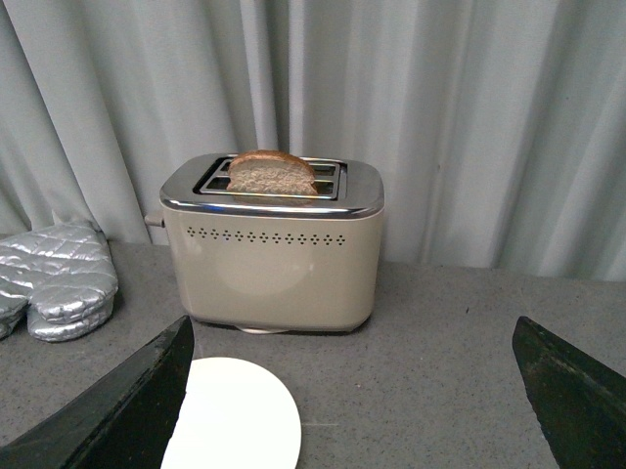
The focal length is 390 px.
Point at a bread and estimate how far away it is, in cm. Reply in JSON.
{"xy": [259, 171], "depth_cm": 40.7}
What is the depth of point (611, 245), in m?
0.590
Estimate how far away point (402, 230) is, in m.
0.627
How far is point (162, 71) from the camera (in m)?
0.515
